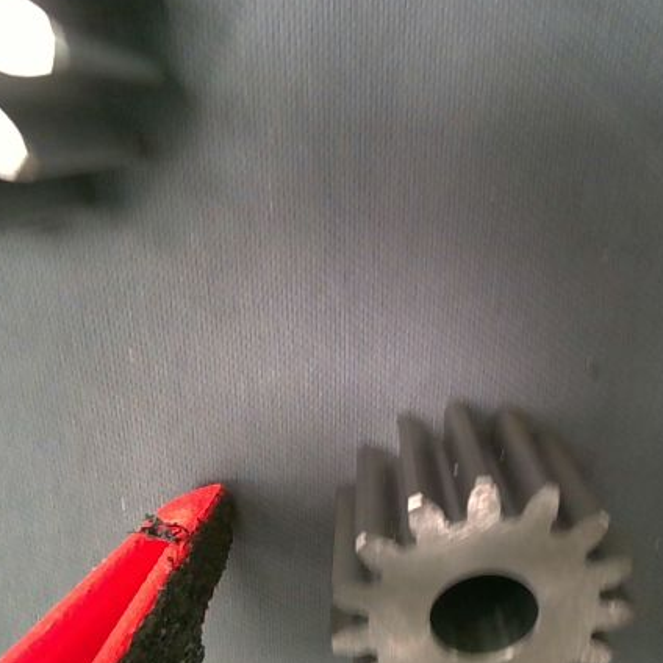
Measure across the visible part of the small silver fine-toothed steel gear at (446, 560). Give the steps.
Real size ≈ 4.0 cm
Edges: (333, 554), (628, 572)
Size in pixels = √((628 − 333)² + (572 − 554)²) = 296 px
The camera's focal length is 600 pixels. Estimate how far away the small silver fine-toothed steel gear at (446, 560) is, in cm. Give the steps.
Distance = focal length × real size / size in pixels = 600 × 4.0 / 296 = 8.1 cm
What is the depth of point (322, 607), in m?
0.11
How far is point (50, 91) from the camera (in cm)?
6.0
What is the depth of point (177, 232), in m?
0.08
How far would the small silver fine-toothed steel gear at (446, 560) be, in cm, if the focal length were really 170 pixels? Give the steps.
Distance = focal length × real size / size in pixels = 170 × 4.0 / 296 = 2.3 cm
